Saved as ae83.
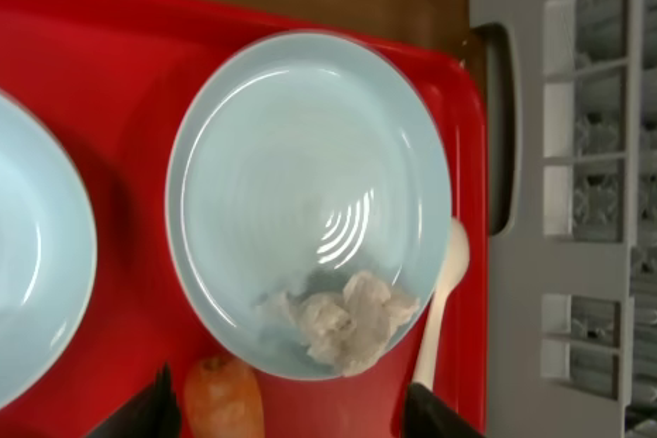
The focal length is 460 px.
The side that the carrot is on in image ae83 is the left.
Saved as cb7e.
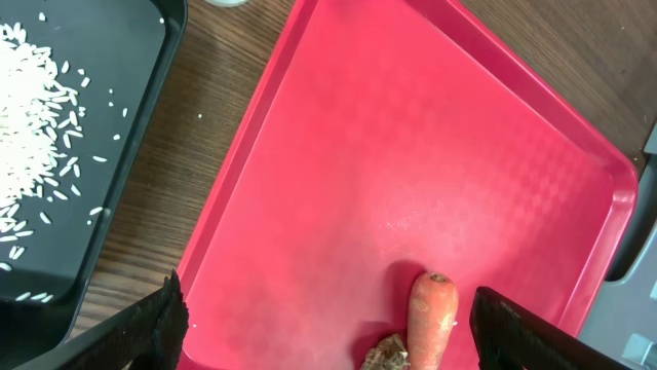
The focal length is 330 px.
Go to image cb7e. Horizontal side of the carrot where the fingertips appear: left
